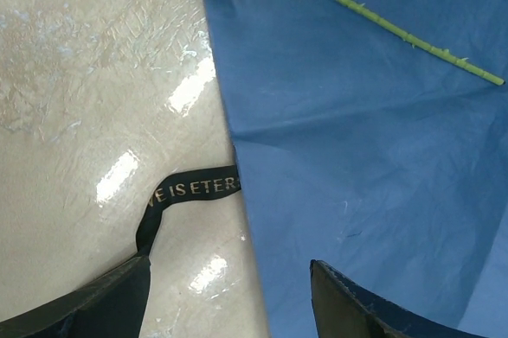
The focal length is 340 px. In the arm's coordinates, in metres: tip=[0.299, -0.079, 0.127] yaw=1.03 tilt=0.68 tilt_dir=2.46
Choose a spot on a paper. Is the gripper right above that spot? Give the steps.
Paper: at (377, 150)
Where the gripper would land: (218, 216)
Error right in the picture: about 0.127 m
Error up in the picture: about 0.051 m
Picture right, in the arm's axes = (cos(yaw), sin(yaw)) = (cos(1.03), sin(1.03)) = (0.515, 0.857)
Picture up, in the arm's axes = (-sin(yaw), cos(yaw)) = (-0.857, 0.515)
Move = error right * picture right + error up * picture up = 0.127 * (0.515, 0.857) + 0.051 * (-0.857, 0.515) = (0.022, 0.135) m
Target = tip + move = (0.299, -0.079) + (0.022, 0.135) = (0.321, 0.056) m
Length of the move = sqrt(0.022^2 + 0.135^2) = 0.137 m
Lined up (within 0.02 m)? 0.137 >= 0.02, so no
